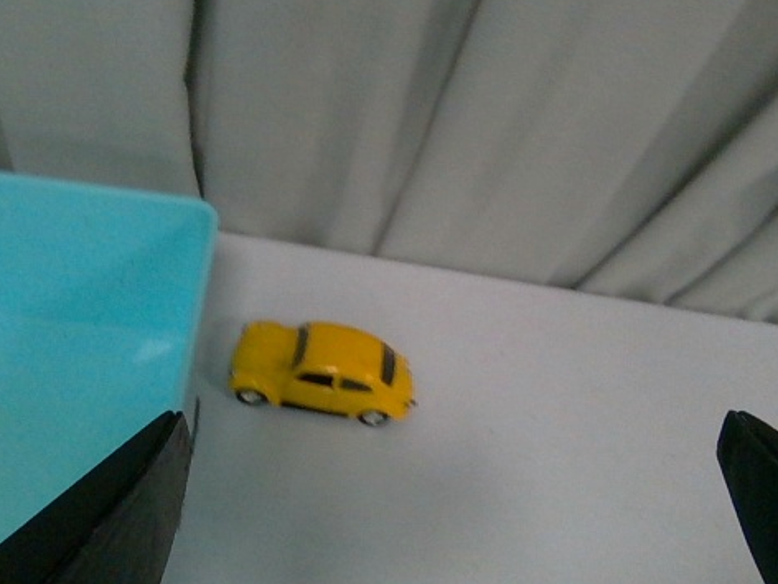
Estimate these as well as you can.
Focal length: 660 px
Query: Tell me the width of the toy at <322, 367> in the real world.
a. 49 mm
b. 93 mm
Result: a
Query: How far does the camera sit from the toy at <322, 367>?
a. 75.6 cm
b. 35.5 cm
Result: b
